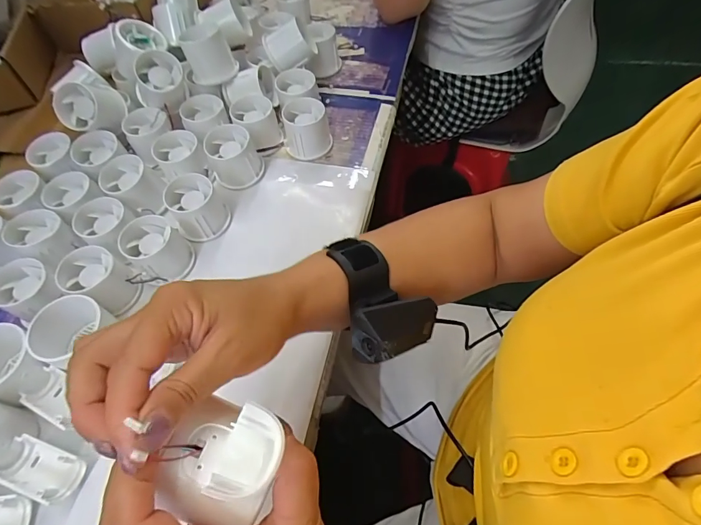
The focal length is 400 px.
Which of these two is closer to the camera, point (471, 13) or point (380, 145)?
point (380, 145)

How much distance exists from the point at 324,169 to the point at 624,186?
0.329 meters

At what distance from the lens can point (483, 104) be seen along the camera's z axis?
0.771 meters

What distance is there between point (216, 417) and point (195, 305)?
2.30 inches

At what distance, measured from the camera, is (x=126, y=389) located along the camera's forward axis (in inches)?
6.80

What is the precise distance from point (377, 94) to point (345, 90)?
0.046 m

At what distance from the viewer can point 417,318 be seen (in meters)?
0.280

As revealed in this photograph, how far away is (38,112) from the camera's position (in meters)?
0.570

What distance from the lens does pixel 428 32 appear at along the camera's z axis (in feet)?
2.352

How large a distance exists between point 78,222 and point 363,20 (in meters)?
0.525

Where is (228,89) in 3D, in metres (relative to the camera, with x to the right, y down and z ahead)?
(-0.149, -0.211, 0.491)

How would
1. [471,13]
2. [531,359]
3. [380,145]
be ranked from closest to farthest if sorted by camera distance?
1. [531,359]
2. [380,145]
3. [471,13]

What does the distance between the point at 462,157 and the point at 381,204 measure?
233 mm

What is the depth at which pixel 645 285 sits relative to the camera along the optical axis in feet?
0.614

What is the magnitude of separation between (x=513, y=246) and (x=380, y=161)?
0.223 m

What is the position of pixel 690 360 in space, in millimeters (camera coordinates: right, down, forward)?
(139, 40, 164)

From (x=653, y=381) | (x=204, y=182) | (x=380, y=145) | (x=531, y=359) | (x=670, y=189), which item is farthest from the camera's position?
(x=380, y=145)

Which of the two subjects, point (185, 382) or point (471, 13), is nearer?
point (185, 382)

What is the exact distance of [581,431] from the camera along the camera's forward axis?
0.194m

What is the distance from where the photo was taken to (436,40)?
721 mm

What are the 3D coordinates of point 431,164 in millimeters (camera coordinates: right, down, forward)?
(190, -231, 946)

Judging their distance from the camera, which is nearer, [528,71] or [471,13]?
[471,13]

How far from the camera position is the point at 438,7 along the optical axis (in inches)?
26.59
